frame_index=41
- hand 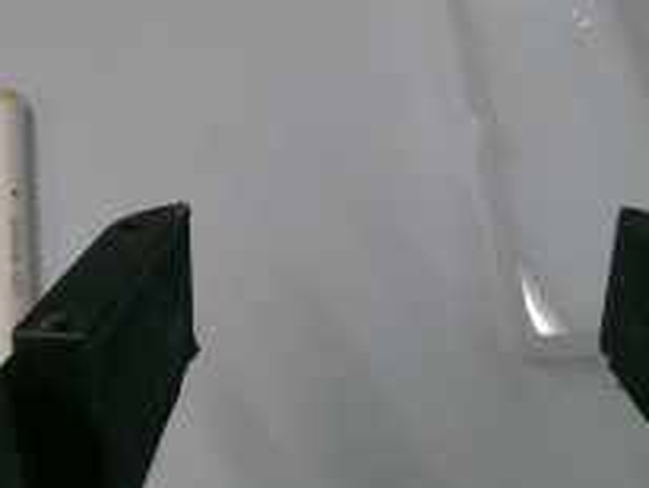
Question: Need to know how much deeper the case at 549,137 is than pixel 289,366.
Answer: 0.037 meters.

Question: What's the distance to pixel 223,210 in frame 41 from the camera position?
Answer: 0.231 meters.

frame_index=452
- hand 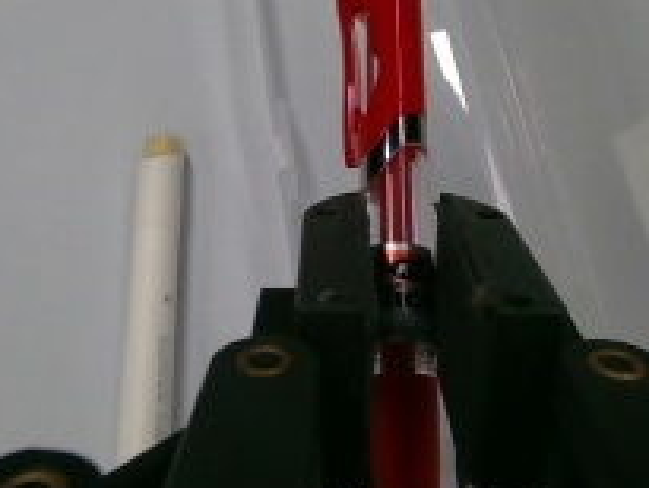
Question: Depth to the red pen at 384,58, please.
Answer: 0.099 meters.

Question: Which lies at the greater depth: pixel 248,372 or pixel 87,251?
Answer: Pixel 87,251.

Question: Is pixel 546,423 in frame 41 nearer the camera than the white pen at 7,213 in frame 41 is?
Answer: Yep.

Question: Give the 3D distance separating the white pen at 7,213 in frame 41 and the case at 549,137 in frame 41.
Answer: 0.185 meters.

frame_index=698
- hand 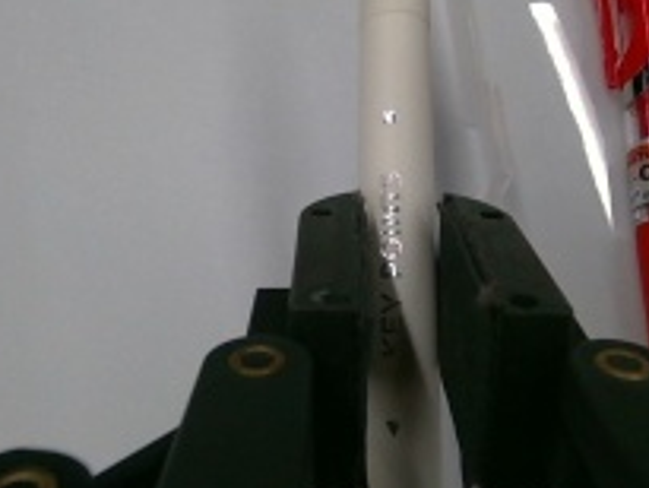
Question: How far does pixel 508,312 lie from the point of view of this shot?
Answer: 0.068 meters.

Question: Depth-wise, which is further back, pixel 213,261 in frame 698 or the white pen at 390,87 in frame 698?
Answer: Pixel 213,261 in frame 698.

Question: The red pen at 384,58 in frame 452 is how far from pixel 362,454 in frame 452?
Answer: 0.056 meters.

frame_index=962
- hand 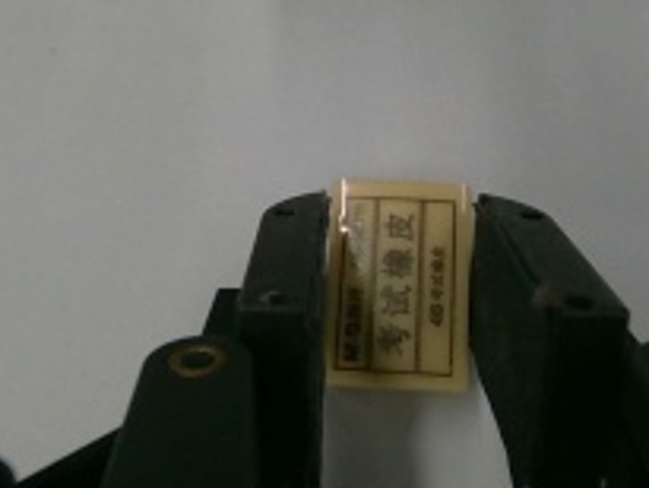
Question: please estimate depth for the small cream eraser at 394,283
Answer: 0.094 meters.

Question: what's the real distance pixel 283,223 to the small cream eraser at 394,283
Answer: 0.018 meters.

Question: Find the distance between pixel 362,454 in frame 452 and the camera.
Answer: 0.074 meters.

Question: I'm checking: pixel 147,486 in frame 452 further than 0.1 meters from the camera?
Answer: Nope.

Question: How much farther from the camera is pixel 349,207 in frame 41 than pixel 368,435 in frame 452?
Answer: 0.156 meters.

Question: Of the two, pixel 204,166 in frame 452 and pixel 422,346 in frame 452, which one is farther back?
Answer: Pixel 204,166 in frame 452.

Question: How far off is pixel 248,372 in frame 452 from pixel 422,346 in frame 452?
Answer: 0.031 meters.

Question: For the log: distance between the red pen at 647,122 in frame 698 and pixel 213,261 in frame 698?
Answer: 0.105 meters.

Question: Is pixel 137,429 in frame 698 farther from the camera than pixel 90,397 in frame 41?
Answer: Yep.

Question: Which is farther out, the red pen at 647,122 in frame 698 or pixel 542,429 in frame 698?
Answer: The red pen at 647,122 in frame 698.

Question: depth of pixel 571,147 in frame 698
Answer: 0.166 meters.

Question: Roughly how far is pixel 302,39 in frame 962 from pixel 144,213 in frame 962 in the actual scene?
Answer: 0.045 meters.

